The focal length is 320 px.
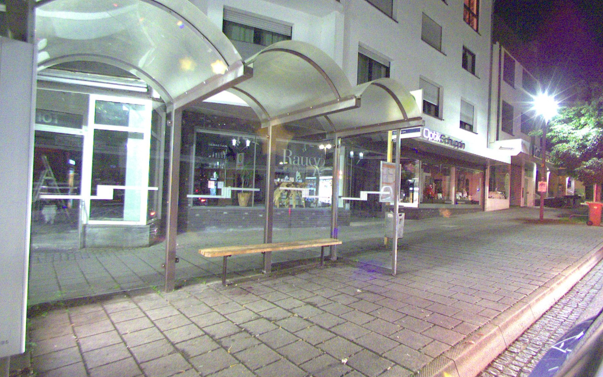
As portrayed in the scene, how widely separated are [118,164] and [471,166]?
57.4 feet

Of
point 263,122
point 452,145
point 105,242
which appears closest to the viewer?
point 263,122

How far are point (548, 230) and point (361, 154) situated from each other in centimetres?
699

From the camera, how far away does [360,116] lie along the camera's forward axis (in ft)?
30.0

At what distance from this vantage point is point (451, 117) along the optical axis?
15.4 m

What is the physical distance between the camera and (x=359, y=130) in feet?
18.4

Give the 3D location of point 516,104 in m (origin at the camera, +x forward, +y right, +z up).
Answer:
(20.49, 13.60, 5.14)

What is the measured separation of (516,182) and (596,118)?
10.5 metres

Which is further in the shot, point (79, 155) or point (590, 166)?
point (79, 155)

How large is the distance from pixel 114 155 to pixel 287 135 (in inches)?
256

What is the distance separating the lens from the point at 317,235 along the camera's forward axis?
868 centimetres

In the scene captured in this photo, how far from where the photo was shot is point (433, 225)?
37.6ft

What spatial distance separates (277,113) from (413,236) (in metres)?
5.78

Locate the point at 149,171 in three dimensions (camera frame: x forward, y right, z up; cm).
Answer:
(797, -374, 40)

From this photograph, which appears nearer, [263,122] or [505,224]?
[263,122]

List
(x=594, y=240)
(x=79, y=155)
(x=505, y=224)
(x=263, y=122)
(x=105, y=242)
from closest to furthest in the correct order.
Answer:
(x=263, y=122) < (x=105, y=242) < (x=594, y=240) < (x=505, y=224) < (x=79, y=155)

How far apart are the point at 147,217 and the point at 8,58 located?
6.12m

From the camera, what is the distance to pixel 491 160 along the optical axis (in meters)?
18.7

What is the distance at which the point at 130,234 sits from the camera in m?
6.67

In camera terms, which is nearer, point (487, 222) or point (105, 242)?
point (105, 242)

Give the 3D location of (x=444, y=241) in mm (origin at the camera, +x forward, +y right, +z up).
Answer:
(7950, 3522, -1257)

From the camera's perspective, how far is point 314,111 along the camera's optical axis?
4.31m

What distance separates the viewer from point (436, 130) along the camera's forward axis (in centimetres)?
1194
